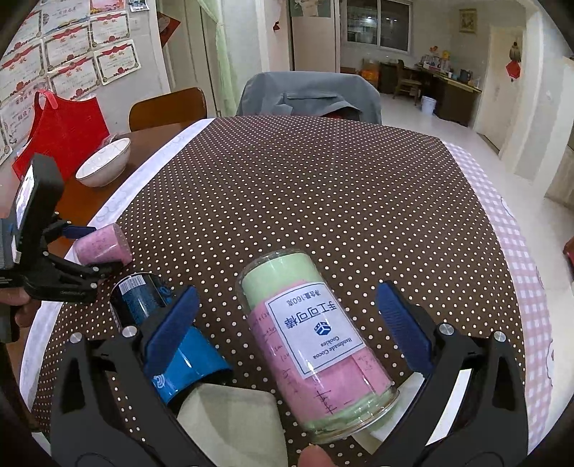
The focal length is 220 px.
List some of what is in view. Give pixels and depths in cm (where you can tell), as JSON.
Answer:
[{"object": "red bag", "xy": [61, 133]}, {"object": "dotted tablecloth", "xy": [323, 201], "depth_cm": 28.8}, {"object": "white label", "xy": [315, 345], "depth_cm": 11.0}]

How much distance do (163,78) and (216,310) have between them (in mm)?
1491

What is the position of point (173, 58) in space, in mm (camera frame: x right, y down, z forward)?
(-1114, -1590, 1492)

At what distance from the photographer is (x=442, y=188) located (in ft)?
0.99

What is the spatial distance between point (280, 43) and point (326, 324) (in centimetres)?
291.5

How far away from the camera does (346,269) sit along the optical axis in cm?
21.7

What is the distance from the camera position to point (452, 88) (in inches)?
88.63

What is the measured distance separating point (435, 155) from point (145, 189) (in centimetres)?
57.5

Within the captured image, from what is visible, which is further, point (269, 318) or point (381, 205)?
point (381, 205)

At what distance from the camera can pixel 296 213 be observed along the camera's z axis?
27.5 centimetres

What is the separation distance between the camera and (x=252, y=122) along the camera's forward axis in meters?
0.50

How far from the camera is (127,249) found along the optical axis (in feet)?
0.75

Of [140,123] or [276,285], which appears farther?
[140,123]

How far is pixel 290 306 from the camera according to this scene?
128 millimetres

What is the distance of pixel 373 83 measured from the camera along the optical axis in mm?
3540

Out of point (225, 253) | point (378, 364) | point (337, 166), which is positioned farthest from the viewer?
point (337, 166)

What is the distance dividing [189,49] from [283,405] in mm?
2425

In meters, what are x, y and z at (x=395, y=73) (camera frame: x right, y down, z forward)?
(2.023, -2.810, 3.131)
